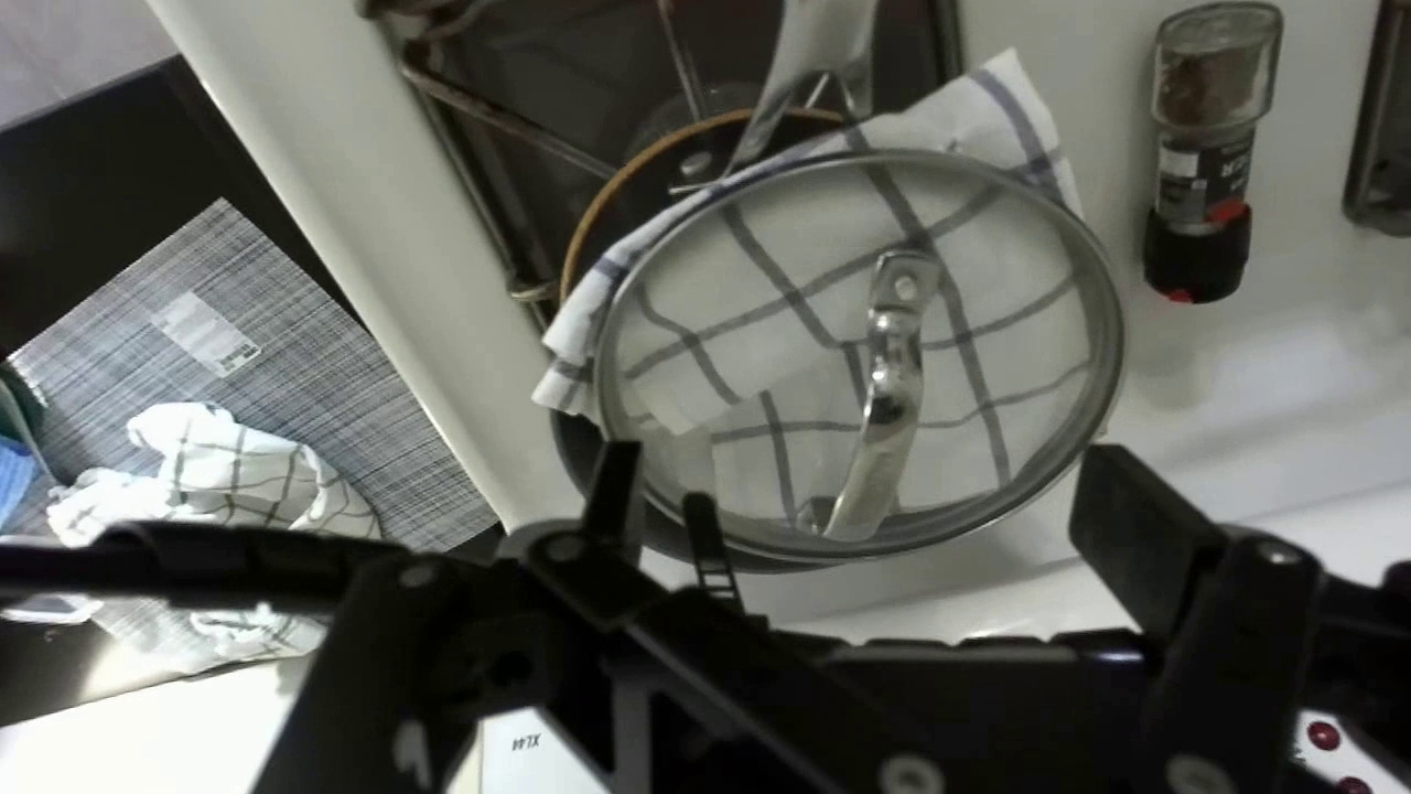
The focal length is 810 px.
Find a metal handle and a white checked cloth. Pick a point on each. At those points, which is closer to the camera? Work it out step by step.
Metal handle: pixel (908, 271), depth ≈ 22.5 cm
White checked cloth: pixel (742, 349), depth ≈ 25.4 cm
Compare the depths: 22.5 < 25.4
Answer: metal handle
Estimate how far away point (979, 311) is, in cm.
23.5
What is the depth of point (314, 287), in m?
0.568
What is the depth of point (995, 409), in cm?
26.0
